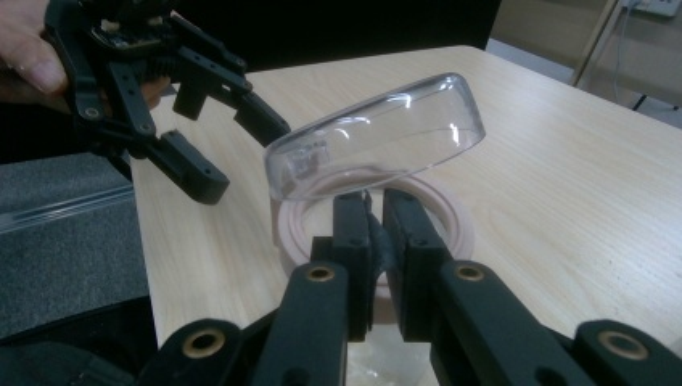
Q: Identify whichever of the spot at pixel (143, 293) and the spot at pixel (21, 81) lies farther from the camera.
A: The spot at pixel (143, 293) is the farther one.
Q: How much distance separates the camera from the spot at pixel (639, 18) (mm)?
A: 1395 mm.
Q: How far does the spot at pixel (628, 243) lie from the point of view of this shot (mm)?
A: Looks like 272 mm.
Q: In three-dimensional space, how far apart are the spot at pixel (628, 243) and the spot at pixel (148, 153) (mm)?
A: They're about 341 mm apart.
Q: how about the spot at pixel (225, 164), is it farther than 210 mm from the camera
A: Yes
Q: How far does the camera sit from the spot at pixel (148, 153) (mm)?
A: 177 mm from the camera.
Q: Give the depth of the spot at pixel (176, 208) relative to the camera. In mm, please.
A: Maybe 279 mm.
